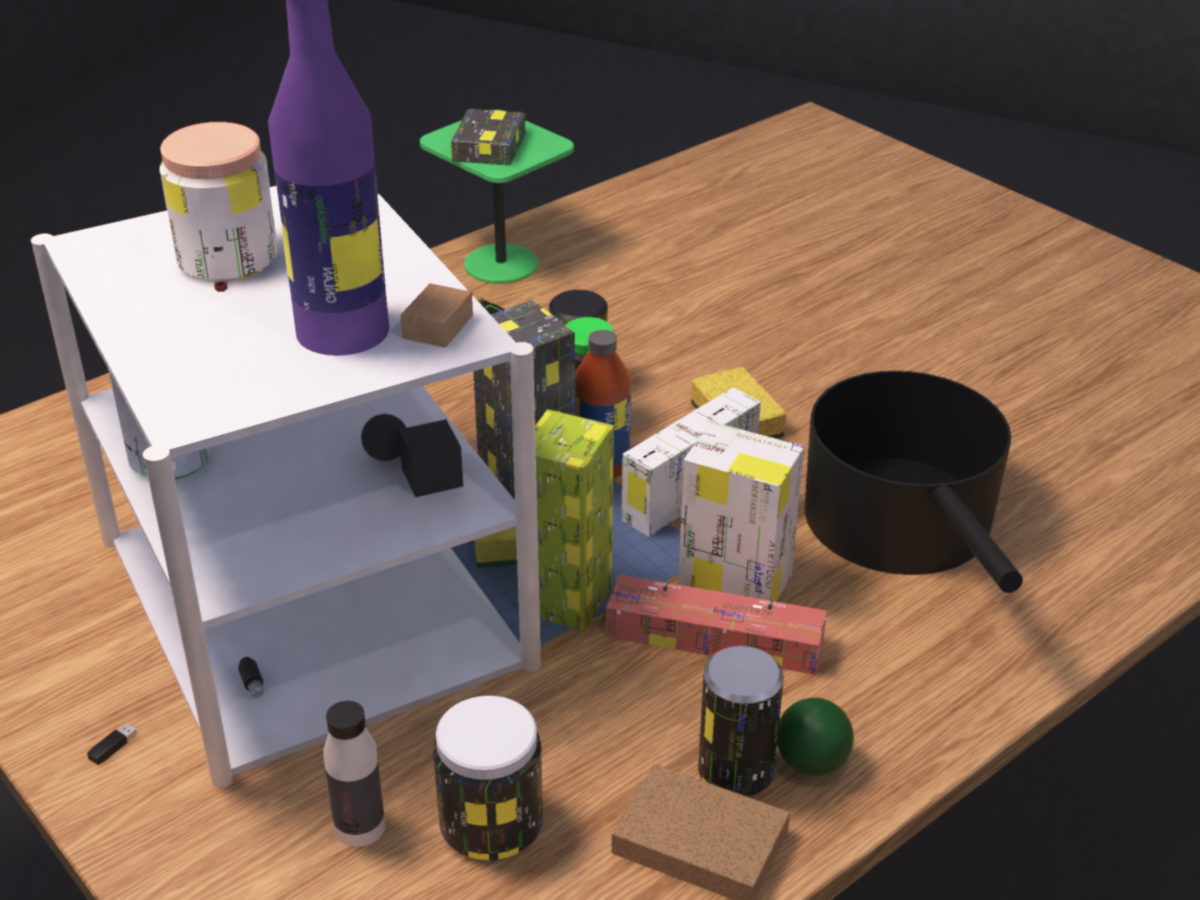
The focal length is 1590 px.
More than 2.2ft between the camera and the ball located at x=382, y=437?
=> Yes
Find the distance between the box located at x=714, y=622 and the camera. (in feet)
=> 5
What depth would a depth sensor at the camera report for the plug located at x=251, y=676 in feet?
=> 5
Which is nearer in depth, the point at x=492, y=502 or the point at x=1167, y=369?
=> point at x=492, y=502
Guess how far the point at x=602, y=795 is from the lens. (in feet)
=> 4
Is the point at x=423, y=397 at less than 10ft from the camera?
=> Yes
Of the two, the point at x=1197, y=782 and the point at x=999, y=682, which one is farther back?
=> point at x=1197, y=782
